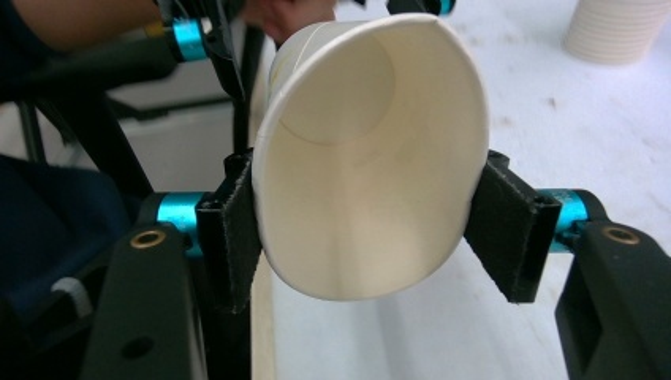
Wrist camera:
Operator: Say the depth of the surface at column 34, row 146.
[A] 1154mm [B] 5074mm [C] 2420mm [D] 550mm
Robot: A
Operator: Which is closer to where the photo was taken from, the surface at column 556, row 100 or the surface at column 195, row 124?
[A] the surface at column 556, row 100 [B] the surface at column 195, row 124
Robot: A
Operator: How far from the camera would you say the surface at column 27, row 117 is?
[A] 531mm [B] 1127mm [C] 1641mm [D] 774mm
Robot: B
Operator: I need the actual distance from the surface at column 412, row 314 to the surface at column 222, row 225, not the on-screen one.
[A] 281mm [B] 158mm [C] 89mm [D] 499mm
Robot: B
Operator: What's the range from the camera to the surface at column 412, row 314?
[A] 198mm [B] 372mm [C] 106mm
Robot: A
Operator: Estimate the real-world distance between the surface at column 323, row 265 and the surface at column 195, row 124.
[A] 1486mm [B] 326mm [C] 696mm
Robot: A
